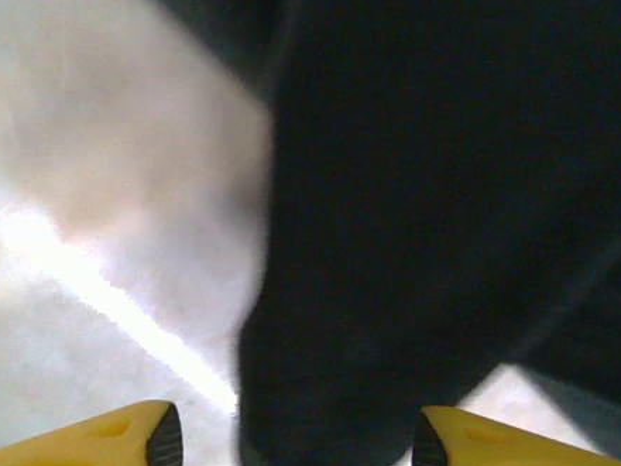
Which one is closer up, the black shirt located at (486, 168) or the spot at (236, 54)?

the spot at (236, 54)

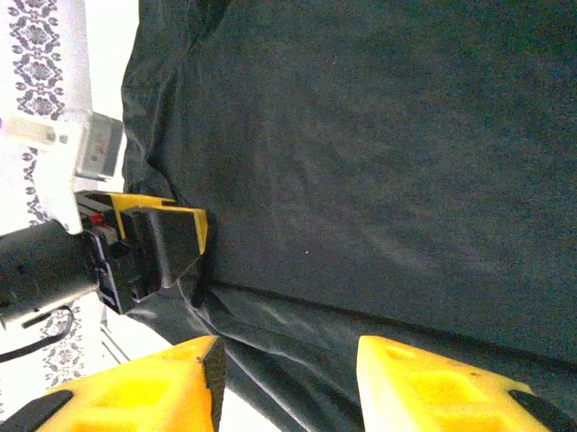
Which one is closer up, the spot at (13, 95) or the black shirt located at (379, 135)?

the black shirt located at (379, 135)

